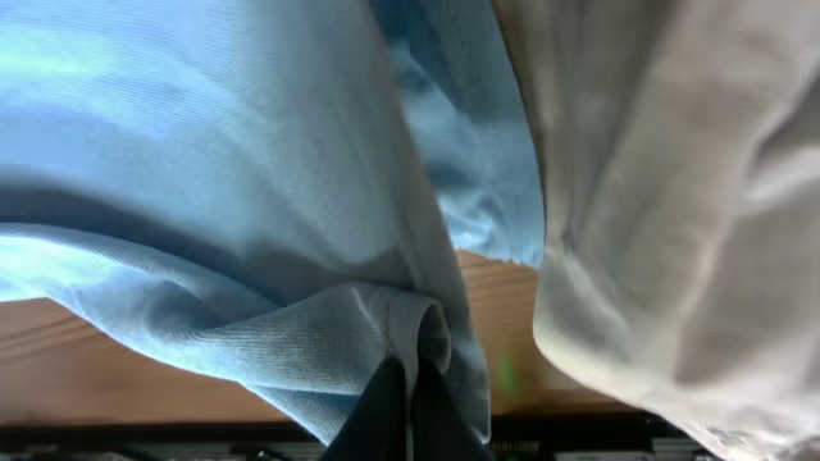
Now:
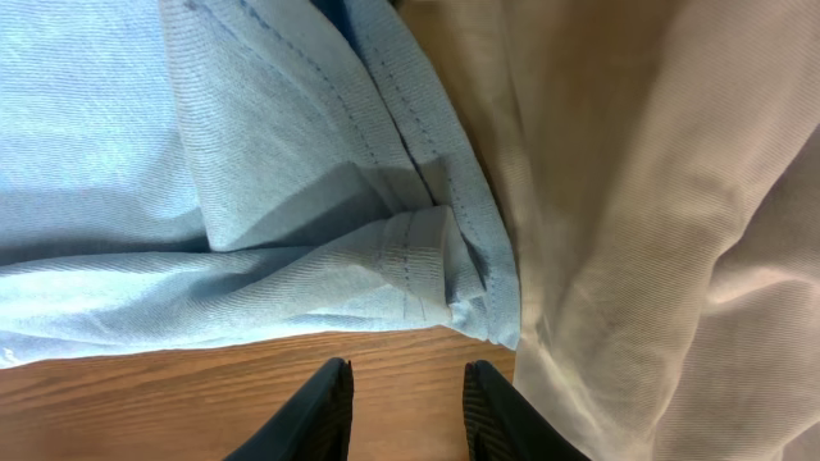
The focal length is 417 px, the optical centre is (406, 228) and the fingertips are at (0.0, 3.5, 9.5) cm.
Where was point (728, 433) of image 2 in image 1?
[759, 323]
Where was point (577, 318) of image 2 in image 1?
[608, 205]
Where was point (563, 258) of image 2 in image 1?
[596, 141]
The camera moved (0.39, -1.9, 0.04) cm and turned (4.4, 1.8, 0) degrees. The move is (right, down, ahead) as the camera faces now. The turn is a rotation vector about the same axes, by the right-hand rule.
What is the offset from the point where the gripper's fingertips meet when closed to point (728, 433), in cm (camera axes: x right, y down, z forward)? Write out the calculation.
In image 1: (759, 323)
Lens distortion: small
Without the rotation = (759, 323) rotated by (-4.4, -1.8, 0) degrees = (744, 354)
Disparity in y = 354 - 433 = -79 px
Pixels from centre = 354 - 228 = 126 px
Depth = (focal length × move down - pixels from centre × move ahead) / disparity = (417 × (-1.9) - 126 × 0.04) / (-79) = (-792.3 - 5.04) / (-79) = -797.34 / (-79) = 10.1 cm
Right of the camera = (x - centre x) × depth / focal length = (728 - 406) × 10.1 / 417 = 7.8 cm
Down from the camera = (y - centre y) × depth / focal length = (433 - 228) × 10.1 / 417 = 5.0 cm
Offset = (right, down, depth) - fingertips = (7.8, 5.0, 10.1) - (0.0, 3.5, 9.5) = (7.8, 1.5, 0.6) cm
Between the fingers? no
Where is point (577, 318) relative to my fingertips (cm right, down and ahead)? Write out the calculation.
In image 1: (608, 205)
Lens distortion: small
Without the rotation = (608, 205) rotated by (-4.4, -1.8, 0) degrees = (592, 237)
Disparity in y = 237 - 318 = -81 px
Pixels from centre = 237 - 228 = 9 px
Depth = (focal length × move down - pixels from centre × move ahead) / disparity = (417 × (-1.9) - 9 × 0.04) / (-81) = (-792.3 - 0.36) / (-81) = -792.66 / (-81) = 9.8 cm
Right of the camera = (x - centre x) × depth / focal length = (577 - 406) × 9.8 / 417 = 4.0 cm
Down from the camera = (y - centre y) × depth / focal length = (318 - 228) × 9.8 / 417 = 2.1 cm
Offset = (right, down, depth) - fingertips = (4.0, 2.1, 9.8) - (0.0, 3.5, 9.5) = (4.0, -1.4, 0.3) cm
Between the fingers? maybe
